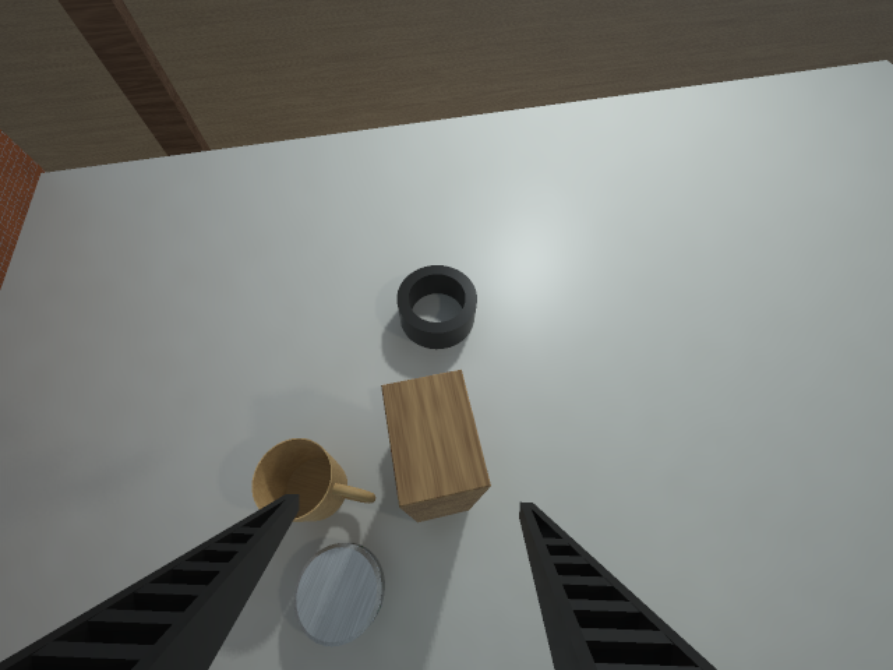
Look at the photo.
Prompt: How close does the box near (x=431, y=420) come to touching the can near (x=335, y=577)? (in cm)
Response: 5.4 centimetres

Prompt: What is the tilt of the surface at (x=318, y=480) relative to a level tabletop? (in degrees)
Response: 0 degrees

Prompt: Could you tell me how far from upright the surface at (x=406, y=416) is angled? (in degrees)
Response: 90 degrees

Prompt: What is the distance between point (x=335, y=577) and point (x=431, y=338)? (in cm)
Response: 28.0 centimetres

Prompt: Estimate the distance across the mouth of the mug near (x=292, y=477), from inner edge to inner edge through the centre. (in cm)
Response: 7.3 centimetres

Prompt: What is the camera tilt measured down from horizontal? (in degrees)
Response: 62 degrees

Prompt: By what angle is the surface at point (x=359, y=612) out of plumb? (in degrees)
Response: 90 degrees

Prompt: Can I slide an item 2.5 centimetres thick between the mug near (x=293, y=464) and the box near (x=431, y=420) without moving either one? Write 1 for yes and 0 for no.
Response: 1

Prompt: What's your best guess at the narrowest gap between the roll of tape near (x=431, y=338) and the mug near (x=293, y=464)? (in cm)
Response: 18.0 centimetres

